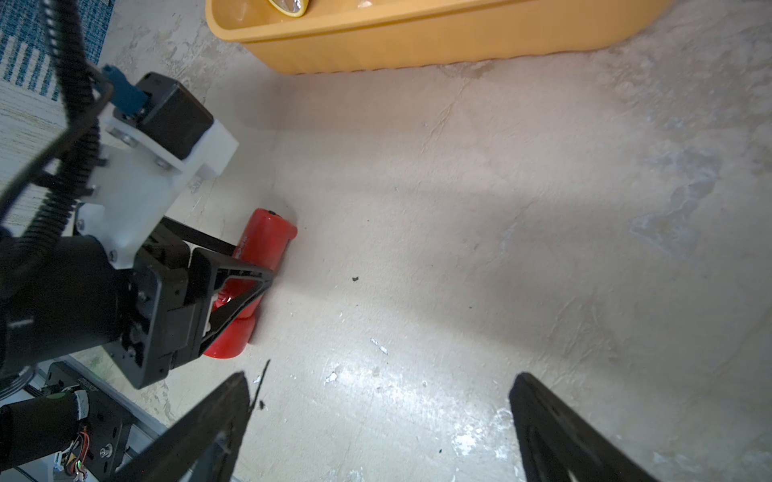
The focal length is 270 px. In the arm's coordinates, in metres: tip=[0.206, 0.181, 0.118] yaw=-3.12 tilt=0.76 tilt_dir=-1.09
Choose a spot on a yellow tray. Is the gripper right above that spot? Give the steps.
Yellow tray: at (347, 35)
Spot straight below the gripper: (442, 346)
Gap right in the picture ≈ -0.051 m
Gap up in the picture ≈ 0.208 m
Picture right, in the arm's axes = (cos(yaw), sin(yaw)) = (cos(-3.12), sin(-3.12)) = (-1.000, -0.022)
Picture up, in the arm's axes = (-sin(yaw), cos(yaw)) = (0.022, -1.000)
Move = gap right × picture right + gap up × picture up = -0.051 × (-1.000, -0.022) + 0.208 × (0.022, -1.000) = (0.056, -0.207) m
New position = tip + move = (0.206, 0.181) + (0.056, -0.207) = (0.262, -0.026) m
Length of the move = √(0.056² + (-0.207)²) = 0.214 m
Lined up (within 0.02 m)? 0.214 ≥ 0.02, so no
